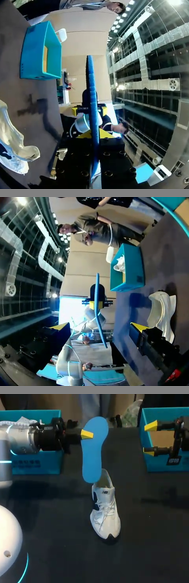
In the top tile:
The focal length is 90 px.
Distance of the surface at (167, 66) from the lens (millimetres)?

2918 mm

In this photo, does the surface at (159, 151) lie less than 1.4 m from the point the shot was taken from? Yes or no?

no

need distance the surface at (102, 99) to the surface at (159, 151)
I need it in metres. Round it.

4.86 m

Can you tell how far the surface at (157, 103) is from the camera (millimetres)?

3839 mm

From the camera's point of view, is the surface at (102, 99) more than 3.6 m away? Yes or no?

no

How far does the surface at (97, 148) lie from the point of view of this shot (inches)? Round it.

3 in

